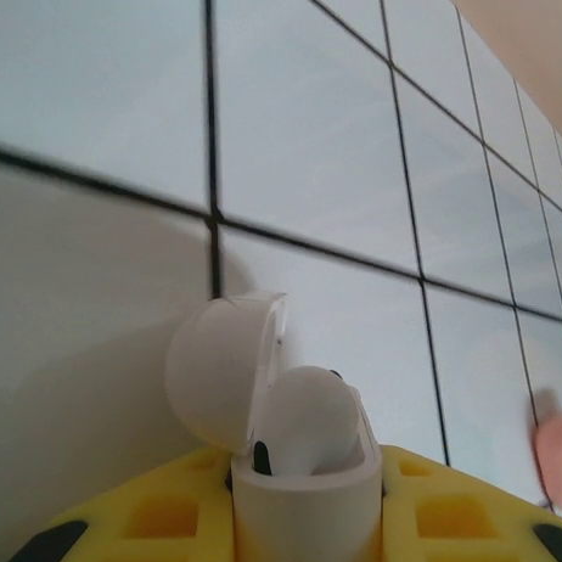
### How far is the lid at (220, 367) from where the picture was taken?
0.07 m.

